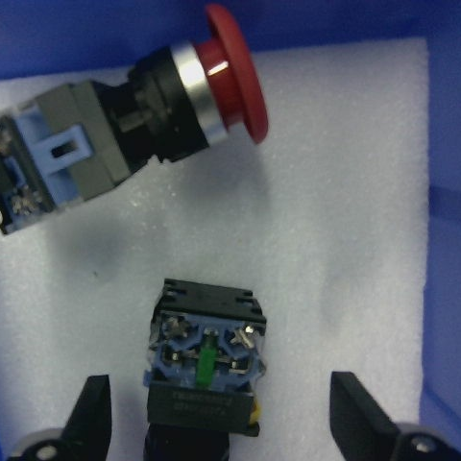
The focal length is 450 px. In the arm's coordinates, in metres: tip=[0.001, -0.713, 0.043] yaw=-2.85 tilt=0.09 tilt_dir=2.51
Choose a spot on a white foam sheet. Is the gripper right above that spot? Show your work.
White foam sheet: at (309, 218)
Spot straight below the gripper: (217, 391)
Offset right in the picture ≈ 0.035 m
Offset up in the picture ≈ 0.061 m
Picture right, in the arm's axes = (cos(yaw), sin(yaw)) = (cos(-2.85), sin(-2.85)) = (-0.958, -0.287)
Picture up, in the arm's axes = (-sin(yaw), cos(yaw)) = (0.287, -0.958)
Move = offset right × picture right + offset up × picture up = 0.035 × (-0.958, -0.287) + 0.061 × (0.287, -0.958) = (-0.016, -0.068) m
New position = tip + move = (0.001, -0.713) + (-0.016, -0.068) = (-0.015, -0.781) m
Distance to move = √((-0.016)² + (-0.068)²) = 0.070 m
Lined up (within 0.02 m)? 0.070 ≥ 0.02, so no
